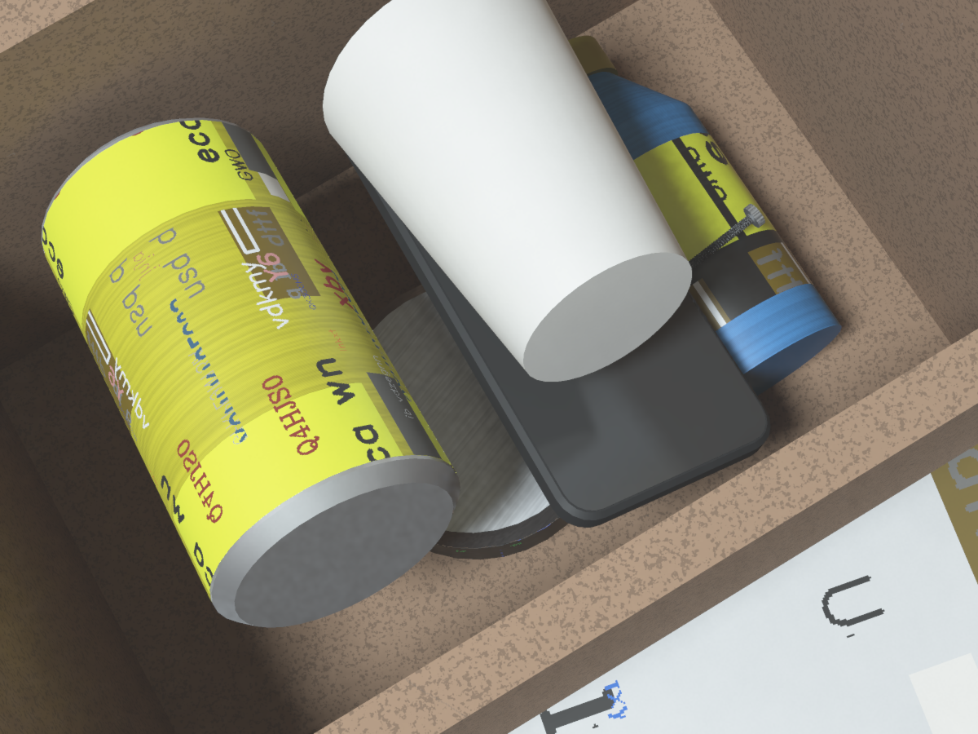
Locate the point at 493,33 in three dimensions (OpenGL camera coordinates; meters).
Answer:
(0.001, 0.083, -0.400)

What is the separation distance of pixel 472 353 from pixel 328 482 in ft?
0.284

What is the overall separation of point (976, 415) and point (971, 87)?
85mm

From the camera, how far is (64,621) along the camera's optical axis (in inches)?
17.65

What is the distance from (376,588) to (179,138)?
0.125 meters

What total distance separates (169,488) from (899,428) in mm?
169

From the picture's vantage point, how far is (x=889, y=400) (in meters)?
0.345

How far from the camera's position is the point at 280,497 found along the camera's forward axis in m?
0.361

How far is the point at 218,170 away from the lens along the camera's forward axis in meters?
0.410

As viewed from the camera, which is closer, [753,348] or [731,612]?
[753,348]

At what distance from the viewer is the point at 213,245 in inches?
15.51

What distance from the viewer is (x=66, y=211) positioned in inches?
16.23

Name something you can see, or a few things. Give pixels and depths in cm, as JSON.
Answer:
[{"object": "bolt", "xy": [732, 232], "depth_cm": 47.0}, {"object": "can", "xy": [246, 373], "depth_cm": 37.6}]

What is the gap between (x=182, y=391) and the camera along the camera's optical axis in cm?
38.0

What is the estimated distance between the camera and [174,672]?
1.660 ft

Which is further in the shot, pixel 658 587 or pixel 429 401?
pixel 429 401

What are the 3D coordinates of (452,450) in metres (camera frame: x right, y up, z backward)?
(-0.011, -0.025, -0.482)
